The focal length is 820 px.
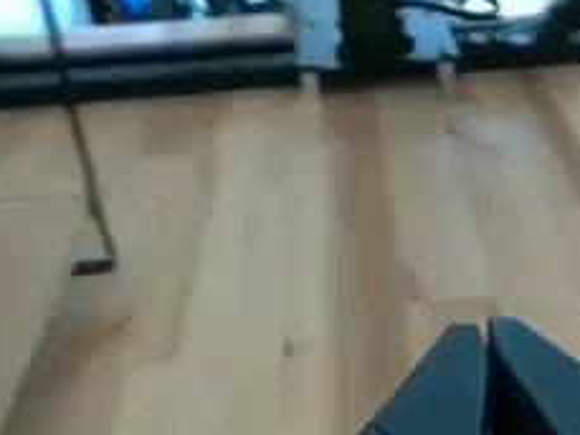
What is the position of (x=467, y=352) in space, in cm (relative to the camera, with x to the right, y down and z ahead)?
(2.0, 1.5, 9.2)

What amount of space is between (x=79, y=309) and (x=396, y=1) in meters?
0.34

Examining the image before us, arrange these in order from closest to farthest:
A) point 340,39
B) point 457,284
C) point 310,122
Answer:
point 457,284 → point 310,122 → point 340,39

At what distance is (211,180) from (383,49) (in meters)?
0.20

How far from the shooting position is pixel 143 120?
0.63 meters

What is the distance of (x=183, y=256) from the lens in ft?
1.53

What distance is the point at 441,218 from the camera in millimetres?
469

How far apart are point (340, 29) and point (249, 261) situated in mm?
272

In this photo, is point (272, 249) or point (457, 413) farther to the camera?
point (272, 249)

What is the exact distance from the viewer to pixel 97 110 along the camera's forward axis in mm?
657

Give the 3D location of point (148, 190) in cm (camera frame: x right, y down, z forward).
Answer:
(-8.7, -1.7, 53.5)

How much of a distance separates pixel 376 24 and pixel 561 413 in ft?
1.92

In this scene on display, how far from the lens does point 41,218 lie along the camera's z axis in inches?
16.99

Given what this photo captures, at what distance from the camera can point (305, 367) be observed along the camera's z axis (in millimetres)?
376

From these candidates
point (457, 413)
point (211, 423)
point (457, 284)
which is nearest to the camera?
point (457, 413)

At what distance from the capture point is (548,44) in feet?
2.08

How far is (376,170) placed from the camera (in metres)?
0.53

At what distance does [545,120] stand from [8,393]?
392 mm

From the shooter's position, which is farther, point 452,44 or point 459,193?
point 452,44

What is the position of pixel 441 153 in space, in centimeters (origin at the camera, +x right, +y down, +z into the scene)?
(10.2, -4.3, 53.6)

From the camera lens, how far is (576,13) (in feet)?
2.04

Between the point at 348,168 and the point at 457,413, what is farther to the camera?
the point at 348,168

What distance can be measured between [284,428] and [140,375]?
0.08 meters
